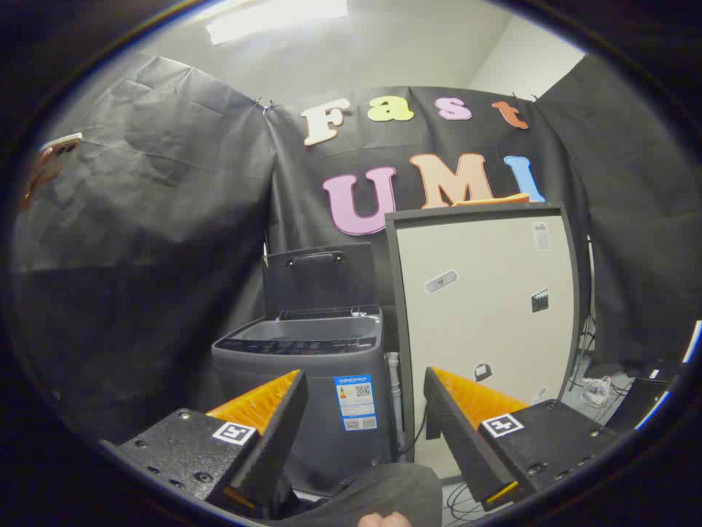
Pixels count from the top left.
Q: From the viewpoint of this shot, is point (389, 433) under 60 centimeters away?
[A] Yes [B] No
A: A
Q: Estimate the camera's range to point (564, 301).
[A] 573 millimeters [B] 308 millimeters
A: B
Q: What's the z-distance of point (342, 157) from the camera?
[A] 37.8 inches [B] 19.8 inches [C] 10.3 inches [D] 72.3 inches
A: A
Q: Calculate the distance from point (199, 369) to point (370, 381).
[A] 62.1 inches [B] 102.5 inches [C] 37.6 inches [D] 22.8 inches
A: D
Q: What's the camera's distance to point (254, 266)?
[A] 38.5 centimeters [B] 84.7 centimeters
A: B
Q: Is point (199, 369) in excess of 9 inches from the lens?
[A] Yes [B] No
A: A
